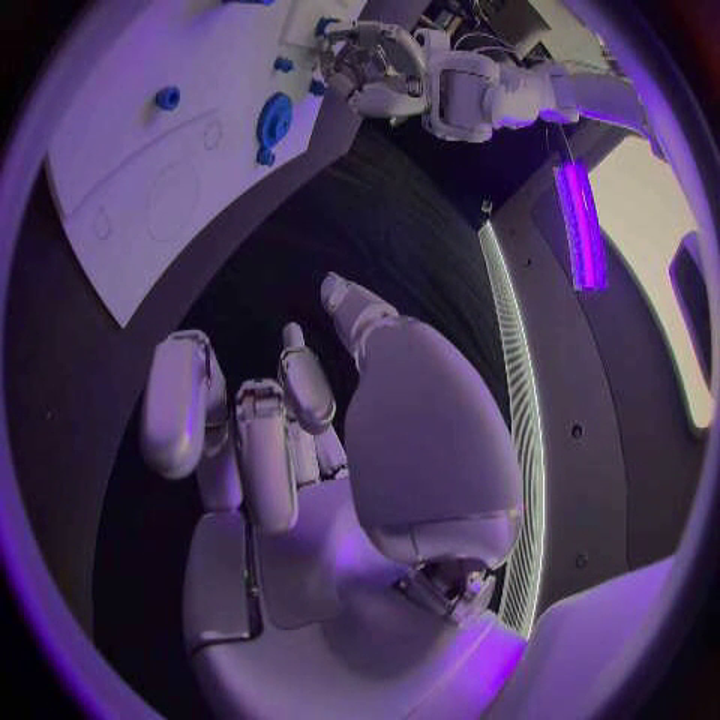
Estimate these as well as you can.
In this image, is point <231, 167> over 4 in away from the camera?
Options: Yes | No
Yes

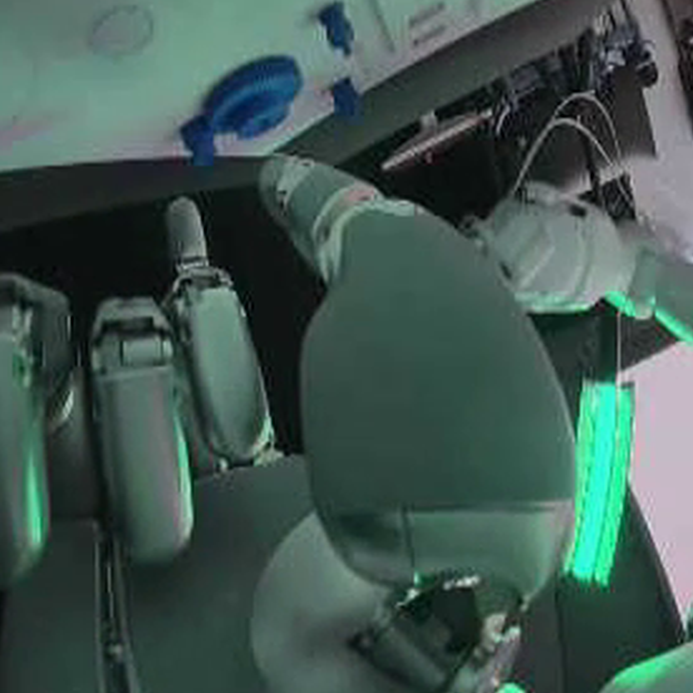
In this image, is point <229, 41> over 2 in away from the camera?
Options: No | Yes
Yes

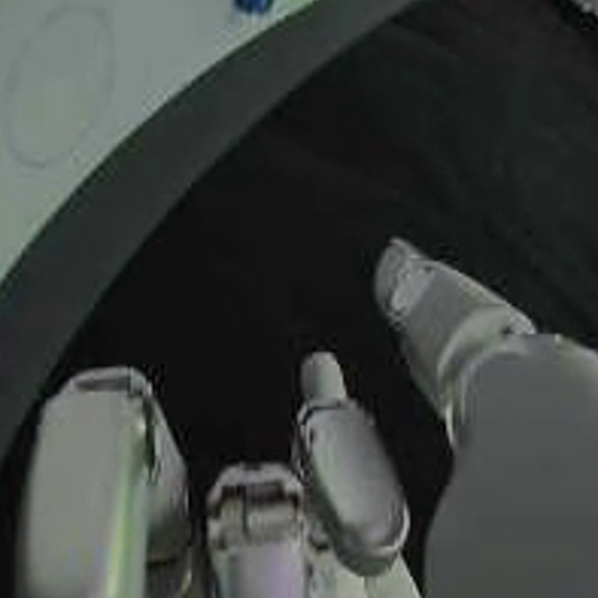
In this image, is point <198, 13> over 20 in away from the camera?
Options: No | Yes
No

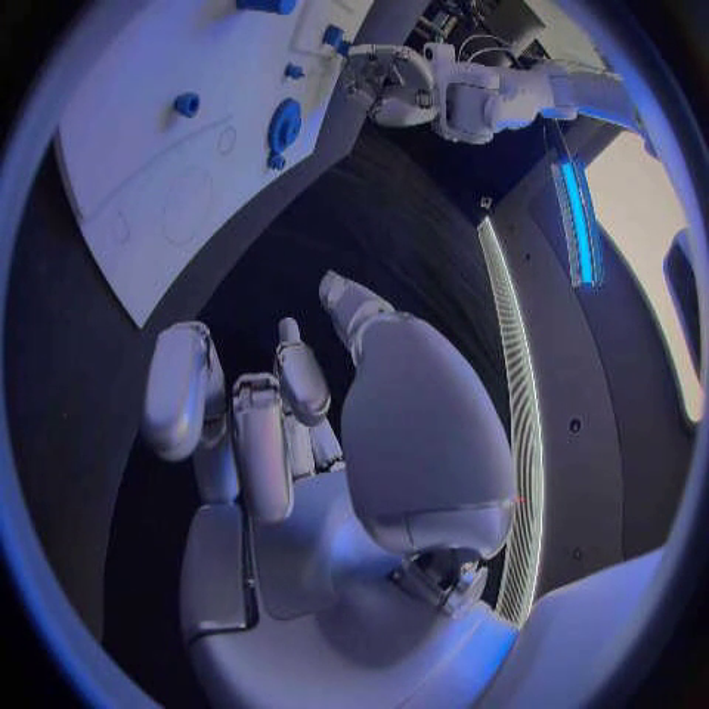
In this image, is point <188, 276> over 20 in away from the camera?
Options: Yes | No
No

